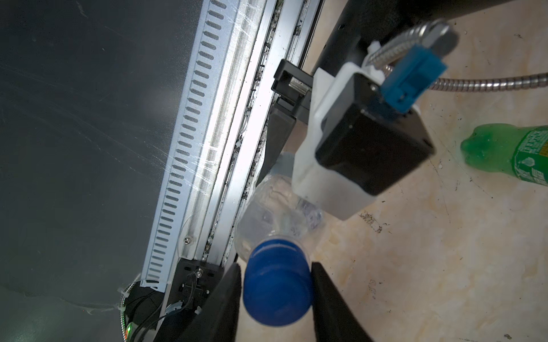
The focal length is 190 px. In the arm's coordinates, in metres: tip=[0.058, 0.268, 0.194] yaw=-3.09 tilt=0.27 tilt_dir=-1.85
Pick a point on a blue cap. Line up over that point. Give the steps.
Blue cap: pixel (277, 291)
Going straight down, the gripper lands at: (277, 277)
Offset right in the image: about -0.001 m
Offset up in the image: about 0.006 m (measured parallel to the ground, though from here the point appears below the landing spot)
Image right, in the arm's axes = (cos(yaw), sin(yaw)) = (cos(-3.09), sin(-3.09)) = (-0.999, -0.052)
Image up, in the arm's axes = (-sin(yaw), cos(yaw)) = (0.052, -0.999)
Move = offset right * image right + offset up * image up = -0.001 * (-0.999, -0.052) + 0.006 * (0.052, -0.999) = (0.001, -0.006) m
Goal = tip + move = (0.058, 0.268) + (0.001, -0.006) = (0.059, 0.262) m
Length of the move = sqrt(0.001^2 + (-0.006)^2) = 0.006 m
Already lined up (within 0.02 m)? 0.006 < 0.02, so yes
